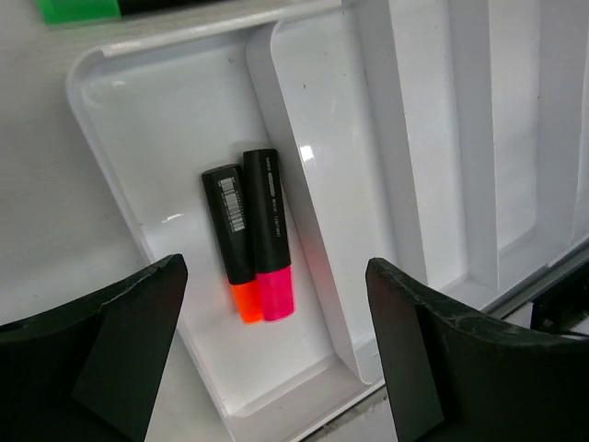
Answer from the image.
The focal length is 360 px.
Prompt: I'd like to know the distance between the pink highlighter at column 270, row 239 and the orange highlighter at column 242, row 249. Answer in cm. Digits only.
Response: 1.8

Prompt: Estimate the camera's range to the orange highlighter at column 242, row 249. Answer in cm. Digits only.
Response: 22.5

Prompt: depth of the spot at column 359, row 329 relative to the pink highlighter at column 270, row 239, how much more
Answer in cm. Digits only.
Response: 8.6

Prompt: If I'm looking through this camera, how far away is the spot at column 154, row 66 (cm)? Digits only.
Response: 19.0

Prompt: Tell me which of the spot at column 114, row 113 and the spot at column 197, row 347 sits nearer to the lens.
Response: spot at column 114, row 113

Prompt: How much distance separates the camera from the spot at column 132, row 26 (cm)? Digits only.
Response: 18.0

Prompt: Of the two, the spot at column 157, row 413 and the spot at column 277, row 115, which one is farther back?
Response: spot at column 157, row 413

